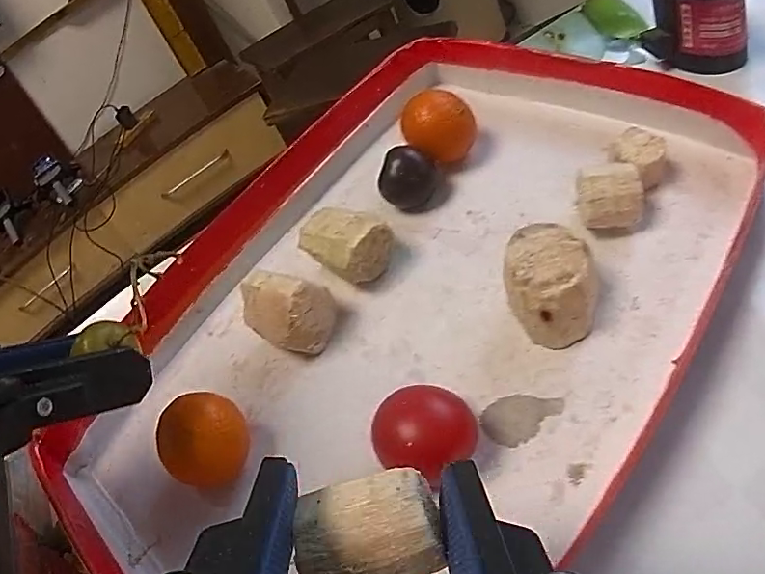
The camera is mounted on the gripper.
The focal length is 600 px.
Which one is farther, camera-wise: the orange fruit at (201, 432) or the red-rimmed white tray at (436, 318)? The farther one is the red-rimmed white tray.
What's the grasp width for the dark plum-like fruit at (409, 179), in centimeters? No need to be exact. It's about 3 centimeters across.
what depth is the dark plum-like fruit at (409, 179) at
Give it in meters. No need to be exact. The camera is 0.26 meters from the dark plum-like fruit at (409, 179).
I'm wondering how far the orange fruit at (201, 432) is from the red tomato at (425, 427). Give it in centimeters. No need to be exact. Roughly 8 centimeters in a straight line.
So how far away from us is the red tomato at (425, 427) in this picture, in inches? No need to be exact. The red tomato at (425, 427) sits about 7 inches away.
